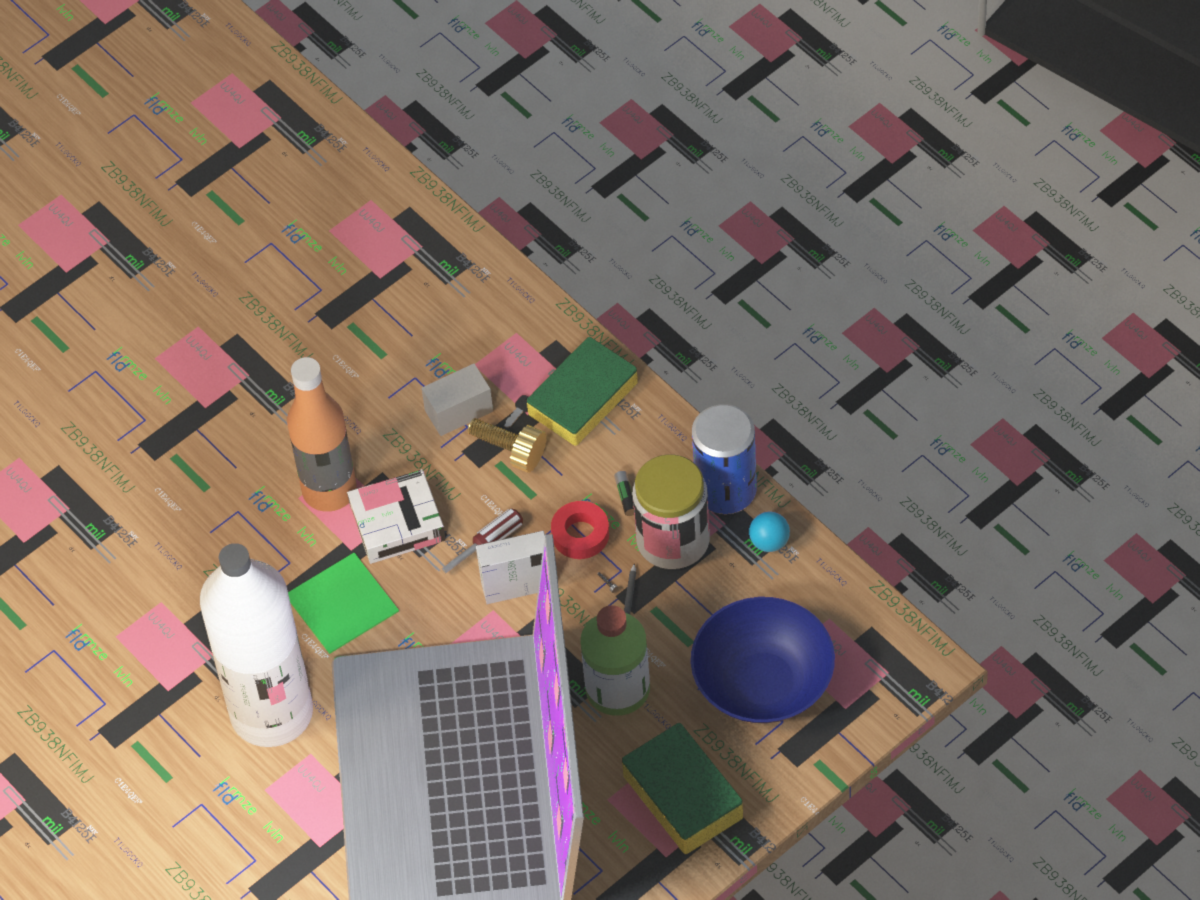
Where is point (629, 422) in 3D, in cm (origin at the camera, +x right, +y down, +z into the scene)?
(3.2, -3.0, 443.0)

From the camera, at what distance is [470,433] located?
4.407 metres

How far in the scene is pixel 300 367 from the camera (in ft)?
13.817

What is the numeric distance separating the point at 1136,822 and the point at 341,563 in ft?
3.951

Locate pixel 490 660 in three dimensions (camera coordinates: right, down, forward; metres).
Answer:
(-0.115, 0.220, 4.264)

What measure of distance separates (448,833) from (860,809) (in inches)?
39.99

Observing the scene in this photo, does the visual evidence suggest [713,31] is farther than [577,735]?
Yes

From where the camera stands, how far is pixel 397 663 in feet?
14.003

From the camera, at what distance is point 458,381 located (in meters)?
4.416

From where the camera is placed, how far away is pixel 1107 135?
5.592 metres

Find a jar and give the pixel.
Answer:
(671, 511)

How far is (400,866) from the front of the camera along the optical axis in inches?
162.98

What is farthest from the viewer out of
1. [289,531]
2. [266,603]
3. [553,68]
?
[553,68]

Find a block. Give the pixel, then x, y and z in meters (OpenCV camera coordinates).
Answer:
(457, 399), at (-0.154, -0.055, 4.403)

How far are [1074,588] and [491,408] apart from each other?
1079mm

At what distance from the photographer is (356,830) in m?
4.164

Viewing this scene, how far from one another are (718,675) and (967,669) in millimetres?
260

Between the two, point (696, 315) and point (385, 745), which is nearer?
point (385, 745)

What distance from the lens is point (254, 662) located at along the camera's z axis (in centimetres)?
408.7
